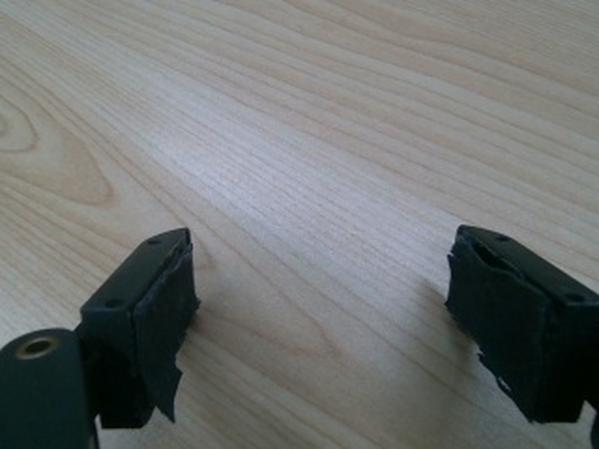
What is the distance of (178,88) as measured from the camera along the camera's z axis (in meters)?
0.147

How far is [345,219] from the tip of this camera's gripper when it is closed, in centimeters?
1.3

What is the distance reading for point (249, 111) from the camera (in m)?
0.141

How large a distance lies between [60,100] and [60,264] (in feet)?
0.222

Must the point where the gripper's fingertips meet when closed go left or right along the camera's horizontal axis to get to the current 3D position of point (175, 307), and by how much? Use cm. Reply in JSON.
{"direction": "left", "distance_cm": 3.0}

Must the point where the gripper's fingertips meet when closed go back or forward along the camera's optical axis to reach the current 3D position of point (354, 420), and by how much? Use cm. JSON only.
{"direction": "back", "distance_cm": 2.1}

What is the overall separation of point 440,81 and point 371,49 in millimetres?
30

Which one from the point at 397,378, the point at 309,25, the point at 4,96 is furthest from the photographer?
the point at 309,25

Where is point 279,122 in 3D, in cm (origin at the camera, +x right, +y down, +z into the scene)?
(-0.7, -3.5, 13.9)

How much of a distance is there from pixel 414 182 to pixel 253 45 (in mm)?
85

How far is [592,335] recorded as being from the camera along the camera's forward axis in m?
0.061

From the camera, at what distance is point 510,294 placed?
7.1cm

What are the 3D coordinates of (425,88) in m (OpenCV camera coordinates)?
(0.046, -0.049, 0.149)

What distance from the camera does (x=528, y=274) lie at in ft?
0.223

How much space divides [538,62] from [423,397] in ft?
0.443

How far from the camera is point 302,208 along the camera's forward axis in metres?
0.121

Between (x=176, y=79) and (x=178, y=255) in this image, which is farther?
(x=176, y=79)

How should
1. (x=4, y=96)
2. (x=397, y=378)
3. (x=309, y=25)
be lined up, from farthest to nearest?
(x=309, y=25) > (x=4, y=96) > (x=397, y=378)

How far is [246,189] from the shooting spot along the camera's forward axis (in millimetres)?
124

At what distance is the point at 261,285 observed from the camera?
10.8 cm

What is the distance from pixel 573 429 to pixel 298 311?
0.201 feet

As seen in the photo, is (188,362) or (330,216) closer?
(188,362)

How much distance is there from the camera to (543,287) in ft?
0.212

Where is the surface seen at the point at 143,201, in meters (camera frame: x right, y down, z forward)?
(-0.047, -0.007, 0.121)

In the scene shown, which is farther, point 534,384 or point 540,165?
point 540,165

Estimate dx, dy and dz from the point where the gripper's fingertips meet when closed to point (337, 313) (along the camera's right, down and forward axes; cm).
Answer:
(0.4, 1.6, -0.8)

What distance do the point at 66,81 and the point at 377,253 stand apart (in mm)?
129
